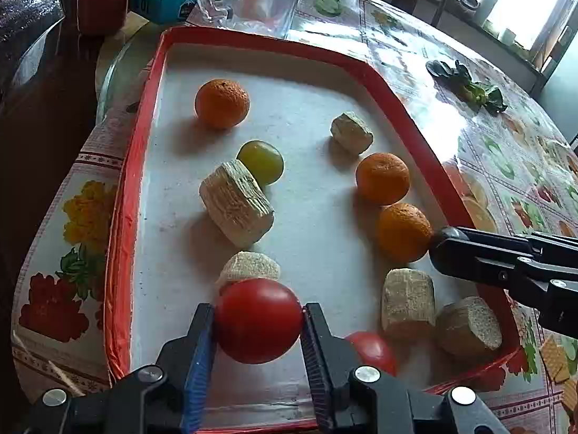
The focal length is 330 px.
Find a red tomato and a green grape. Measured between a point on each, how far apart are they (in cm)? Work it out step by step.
Red tomato: at (257, 312), depth ≈ 10.6 cm
Green grape: at (257, 154), depth ≈ 17.8 cm
Difference in the image plane ≈ 6.9 cm
Depth difference = 17.8 − 10.6 = 7.2 cm
Straight-line distance = √(difference in the image plane² + depth difference²) = √(6.9² + 7.2²) = 10.0 cm
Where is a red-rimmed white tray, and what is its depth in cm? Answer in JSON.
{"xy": [166, 257], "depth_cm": 15.1}
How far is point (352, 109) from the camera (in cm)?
28.0
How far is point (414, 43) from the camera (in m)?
0.455
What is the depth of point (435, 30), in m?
0.504
